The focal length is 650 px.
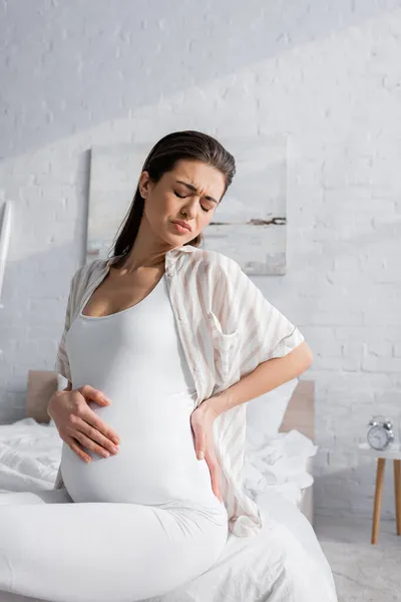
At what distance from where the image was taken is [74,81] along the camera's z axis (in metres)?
4.24

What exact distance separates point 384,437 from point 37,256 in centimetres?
239

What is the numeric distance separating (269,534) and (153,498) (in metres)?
0.29

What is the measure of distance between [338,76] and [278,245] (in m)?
1.09

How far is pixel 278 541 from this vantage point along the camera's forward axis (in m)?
1.20

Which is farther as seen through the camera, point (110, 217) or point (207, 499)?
point (110, 217)

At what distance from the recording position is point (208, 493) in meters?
1.11

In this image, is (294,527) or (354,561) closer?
(294,527)

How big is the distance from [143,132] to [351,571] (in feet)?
9.20

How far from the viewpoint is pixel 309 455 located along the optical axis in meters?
3.16

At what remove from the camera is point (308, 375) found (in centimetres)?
379

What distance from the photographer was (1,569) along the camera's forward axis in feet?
2.90

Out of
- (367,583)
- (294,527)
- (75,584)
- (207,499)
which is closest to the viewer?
(75,584)

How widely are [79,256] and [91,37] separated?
1.44 metres

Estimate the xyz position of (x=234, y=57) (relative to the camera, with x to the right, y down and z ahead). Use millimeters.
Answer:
(210, -1521, 4047)

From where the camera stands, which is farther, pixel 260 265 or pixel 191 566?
pixel 260 265

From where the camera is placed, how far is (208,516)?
1060 mm

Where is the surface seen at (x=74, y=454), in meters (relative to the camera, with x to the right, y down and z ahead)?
(-0.22, 0.27, 1.13)

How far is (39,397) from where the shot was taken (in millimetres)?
3947

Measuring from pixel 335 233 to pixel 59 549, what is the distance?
10.5 feet

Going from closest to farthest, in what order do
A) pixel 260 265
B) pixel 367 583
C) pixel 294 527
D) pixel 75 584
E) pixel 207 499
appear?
pixel 75 584, pixel 207 499, pixel 294 527, pixel 367 583, pixel 260 265

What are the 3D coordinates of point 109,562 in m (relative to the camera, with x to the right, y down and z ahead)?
(-0.13, 0.37, 0.93)

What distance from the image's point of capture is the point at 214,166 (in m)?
1.24
